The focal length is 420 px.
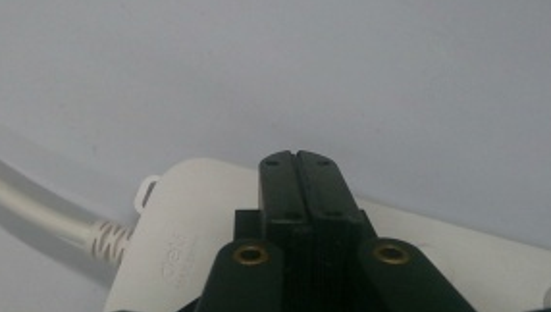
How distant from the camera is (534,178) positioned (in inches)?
7.35

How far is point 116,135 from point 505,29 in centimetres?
19.9

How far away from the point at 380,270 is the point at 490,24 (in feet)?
0.660

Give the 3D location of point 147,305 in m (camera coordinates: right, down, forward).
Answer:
(-0.038, 0.044, 0.120)

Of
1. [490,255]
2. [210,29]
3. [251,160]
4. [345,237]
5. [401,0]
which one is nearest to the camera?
[345,237]

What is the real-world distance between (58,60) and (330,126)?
0.127m

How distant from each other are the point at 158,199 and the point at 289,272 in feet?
0.235

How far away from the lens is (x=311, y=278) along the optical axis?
0.253 ft

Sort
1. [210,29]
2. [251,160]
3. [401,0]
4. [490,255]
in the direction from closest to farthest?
[490,255] < [251,160] < [210,29] < [401,0]

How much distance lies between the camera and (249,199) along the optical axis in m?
0.138

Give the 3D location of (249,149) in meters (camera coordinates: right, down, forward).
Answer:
(-0.011, -0.003, 0.177)

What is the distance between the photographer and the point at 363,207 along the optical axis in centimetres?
14.0

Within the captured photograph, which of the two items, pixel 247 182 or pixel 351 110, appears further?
pixel 351 110

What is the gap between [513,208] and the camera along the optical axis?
17.9cm

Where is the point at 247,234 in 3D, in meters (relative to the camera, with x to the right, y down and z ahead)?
(-0.006, 0.016, 0.086)

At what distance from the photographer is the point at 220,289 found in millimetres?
62

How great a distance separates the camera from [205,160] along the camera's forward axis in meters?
0.143

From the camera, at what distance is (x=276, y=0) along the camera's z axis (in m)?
0.215

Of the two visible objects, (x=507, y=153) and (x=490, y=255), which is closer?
(x=490, y=255)

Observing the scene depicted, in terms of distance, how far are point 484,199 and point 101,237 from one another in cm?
15.2

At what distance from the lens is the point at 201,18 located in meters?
0.205

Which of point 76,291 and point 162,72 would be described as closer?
point 76,291

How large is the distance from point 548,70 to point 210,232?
18.6 centimetres
